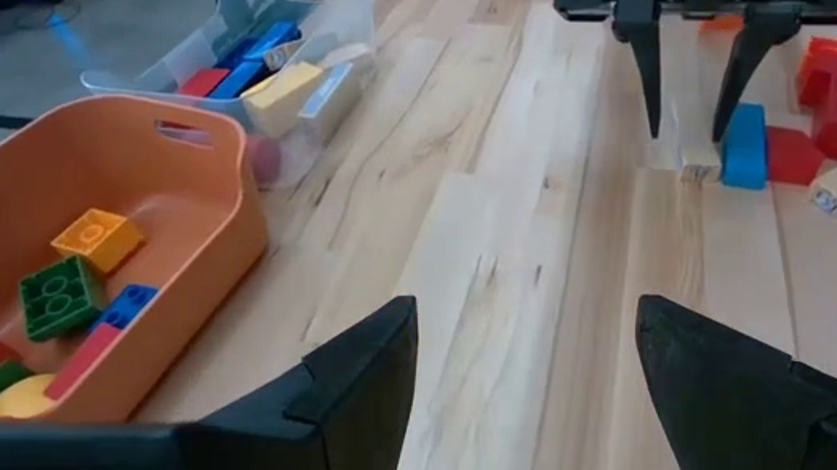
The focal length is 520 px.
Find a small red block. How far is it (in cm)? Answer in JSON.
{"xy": [796, 155], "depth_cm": 33.8}
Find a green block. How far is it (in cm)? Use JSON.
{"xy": [63, 290], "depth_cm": 28.9}
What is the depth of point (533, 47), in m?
0.48
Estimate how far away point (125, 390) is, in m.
0.25
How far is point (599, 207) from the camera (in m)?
0.34
